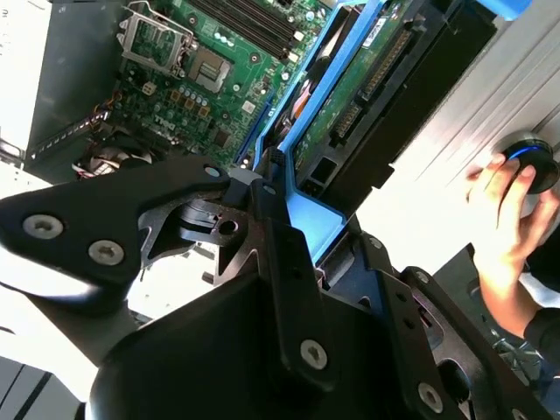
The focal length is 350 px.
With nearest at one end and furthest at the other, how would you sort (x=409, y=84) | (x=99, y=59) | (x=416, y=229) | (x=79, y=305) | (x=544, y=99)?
(x=79, y=305)
(x=409, y=84)
(x=99, y=59)
(x=544, y=99)
(x=416, y=229)

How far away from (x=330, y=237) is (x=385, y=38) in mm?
74

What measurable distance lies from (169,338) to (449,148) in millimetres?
454

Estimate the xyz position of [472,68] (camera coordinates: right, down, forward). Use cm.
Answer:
(22.0, -15.9, 38.9)

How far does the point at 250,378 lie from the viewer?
0.205 feet

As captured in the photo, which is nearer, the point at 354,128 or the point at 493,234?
the point at 354,128

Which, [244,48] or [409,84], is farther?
[244,48]

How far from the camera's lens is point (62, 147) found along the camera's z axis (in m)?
0.35

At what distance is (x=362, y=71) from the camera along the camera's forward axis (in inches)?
4.86

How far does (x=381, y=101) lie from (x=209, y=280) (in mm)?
321

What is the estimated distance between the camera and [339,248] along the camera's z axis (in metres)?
0.14

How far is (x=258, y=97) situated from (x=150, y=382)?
38.0cm

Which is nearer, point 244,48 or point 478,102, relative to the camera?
point 244,48

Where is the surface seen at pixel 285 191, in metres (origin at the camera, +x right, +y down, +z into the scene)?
(0.003, -0.007, 0.132)

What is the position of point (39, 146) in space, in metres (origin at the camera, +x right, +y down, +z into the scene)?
(-0.221, -0.057, 0.316)

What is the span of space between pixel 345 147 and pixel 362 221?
38.6 cm

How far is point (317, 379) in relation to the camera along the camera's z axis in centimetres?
6.1

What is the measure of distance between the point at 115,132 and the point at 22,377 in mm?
1117

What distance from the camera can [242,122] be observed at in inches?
16.42

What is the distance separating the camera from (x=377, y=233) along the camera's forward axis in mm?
509

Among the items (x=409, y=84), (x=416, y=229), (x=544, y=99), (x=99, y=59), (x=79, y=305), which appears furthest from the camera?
(x=416, y=229)

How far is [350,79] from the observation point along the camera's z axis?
13.2cm

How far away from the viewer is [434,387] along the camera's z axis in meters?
0.07
